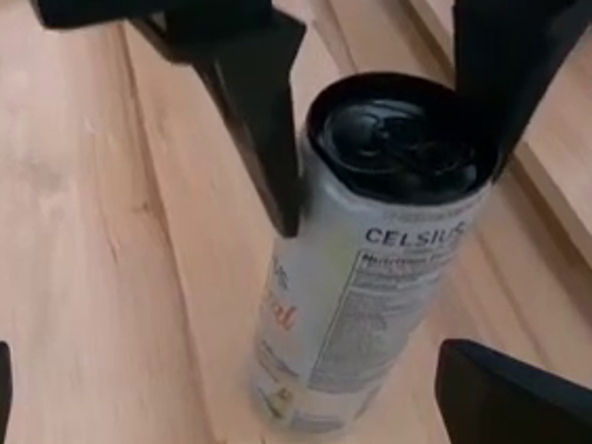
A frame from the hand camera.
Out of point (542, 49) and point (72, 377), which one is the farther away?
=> That's point (72, 377).
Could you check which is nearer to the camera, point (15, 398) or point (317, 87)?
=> Point (15, 398) sits closer.
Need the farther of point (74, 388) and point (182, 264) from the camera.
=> Point (182, 264) is farther.
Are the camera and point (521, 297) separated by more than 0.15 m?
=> yes
